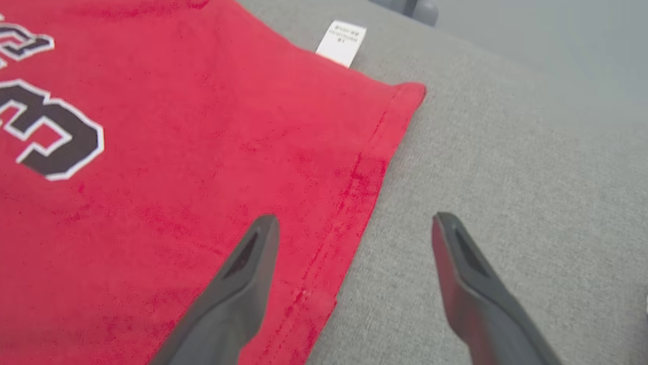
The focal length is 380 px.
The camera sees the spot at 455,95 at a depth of 271 millimeters.
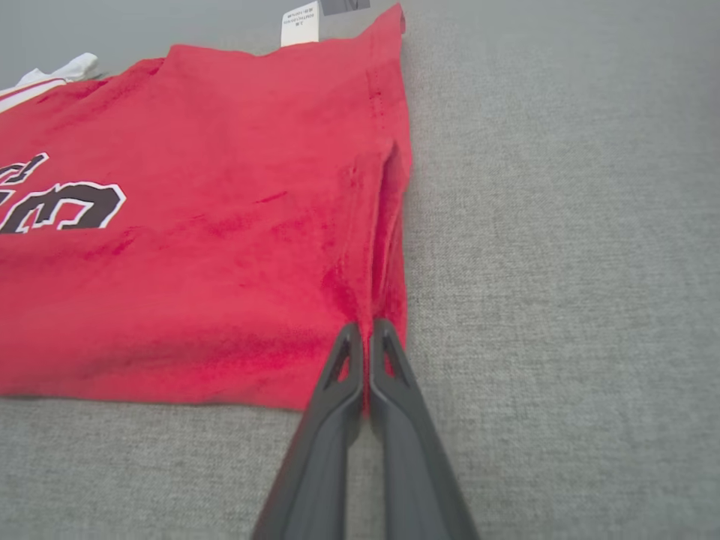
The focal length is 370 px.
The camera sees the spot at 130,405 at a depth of 124 millimeters.
